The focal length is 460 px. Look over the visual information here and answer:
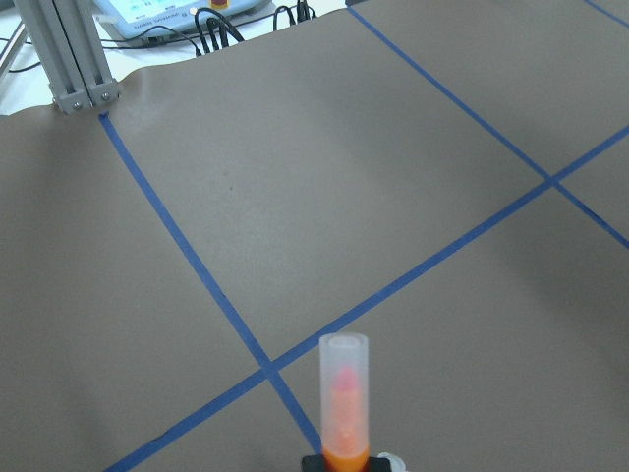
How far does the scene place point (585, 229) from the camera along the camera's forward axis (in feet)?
1.651

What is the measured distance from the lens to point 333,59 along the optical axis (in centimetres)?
62.8

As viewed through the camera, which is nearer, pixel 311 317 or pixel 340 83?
pixel 311 317

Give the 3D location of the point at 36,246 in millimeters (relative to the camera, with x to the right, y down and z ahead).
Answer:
(-262, 8, 429)

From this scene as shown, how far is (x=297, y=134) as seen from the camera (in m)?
0.543

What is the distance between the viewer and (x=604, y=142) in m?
0.588

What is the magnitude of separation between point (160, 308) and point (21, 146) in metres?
0.257

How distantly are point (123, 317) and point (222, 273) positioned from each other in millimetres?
94

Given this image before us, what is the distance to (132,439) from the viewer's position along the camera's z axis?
347 mm

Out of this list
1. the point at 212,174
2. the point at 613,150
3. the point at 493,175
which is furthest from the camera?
the point at 613,150

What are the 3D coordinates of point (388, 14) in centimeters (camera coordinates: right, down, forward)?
(11.4, -34.4, 70.1)

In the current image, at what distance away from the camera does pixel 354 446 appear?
20.3 cm

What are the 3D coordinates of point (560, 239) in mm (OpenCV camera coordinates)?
(266, 2, 492)

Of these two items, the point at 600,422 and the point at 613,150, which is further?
the point at 613,150

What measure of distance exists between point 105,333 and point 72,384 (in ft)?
0.152

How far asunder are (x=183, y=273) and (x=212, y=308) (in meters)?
0.046

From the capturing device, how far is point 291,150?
527 millimetres

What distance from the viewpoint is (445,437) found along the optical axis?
0.368m

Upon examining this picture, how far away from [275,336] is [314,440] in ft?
0.298

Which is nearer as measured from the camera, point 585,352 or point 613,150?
point 585,352

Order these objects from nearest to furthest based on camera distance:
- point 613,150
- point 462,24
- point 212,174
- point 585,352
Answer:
point 585,352 < point 212,174 < point 613,150 < point 462,24

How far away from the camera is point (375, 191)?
50.5cm

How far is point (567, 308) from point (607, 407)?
9.4 centimetres
